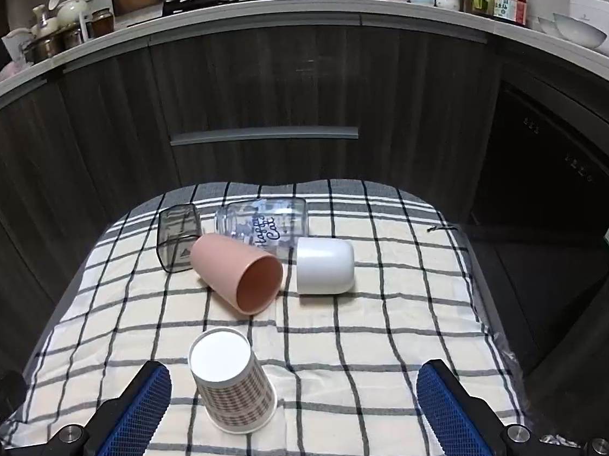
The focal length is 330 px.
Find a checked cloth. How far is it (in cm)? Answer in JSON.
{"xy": [342, 442], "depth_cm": 27.9}
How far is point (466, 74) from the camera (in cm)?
73.2
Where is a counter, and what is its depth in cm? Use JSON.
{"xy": [396, 9], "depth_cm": 62.4}
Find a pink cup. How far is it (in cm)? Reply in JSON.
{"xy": [237, 273], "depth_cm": 35.0}
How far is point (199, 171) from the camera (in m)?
1.055
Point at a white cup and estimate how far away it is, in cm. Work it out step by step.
Location: (324, 266)
Edges: (296, 267), (354, 267)
Size in the image = 354 − 296 = 58 px
Actual size ≈ 6.5 cm
Depth = focal length × actual size / size in the image = 330 × 6.5 / 58 = 37.0 cm
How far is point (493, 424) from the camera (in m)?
0.071
